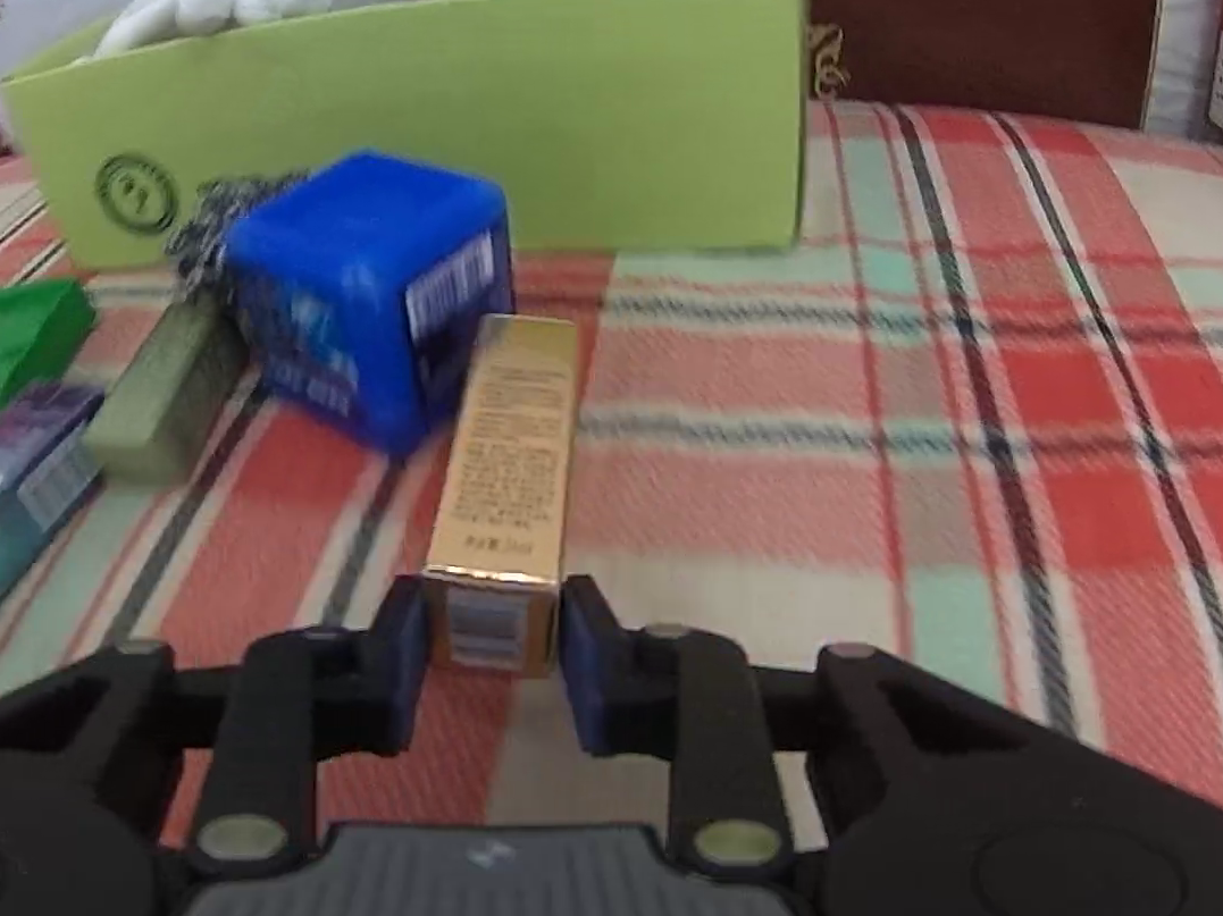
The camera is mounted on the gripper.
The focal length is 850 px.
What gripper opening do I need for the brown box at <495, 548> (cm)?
2.0 cm
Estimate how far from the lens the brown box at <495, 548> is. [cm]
13.1 cm
